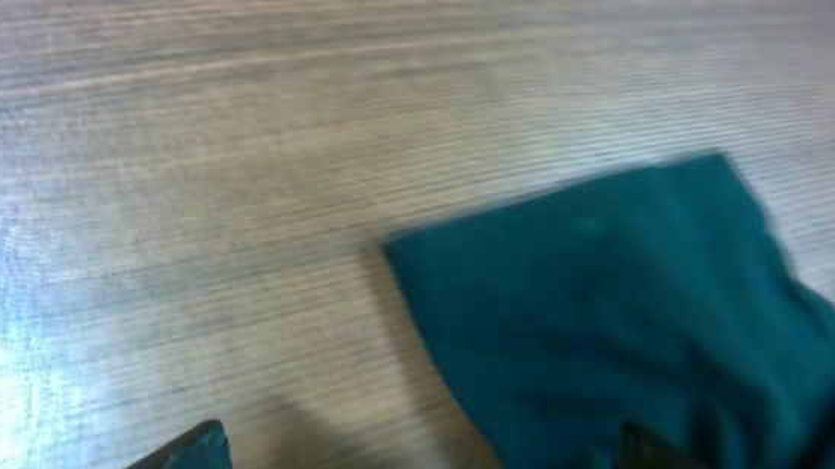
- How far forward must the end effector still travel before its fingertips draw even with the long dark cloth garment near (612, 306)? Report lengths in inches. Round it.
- 2 in forward.
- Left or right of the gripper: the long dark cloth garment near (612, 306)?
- Hmm, right.
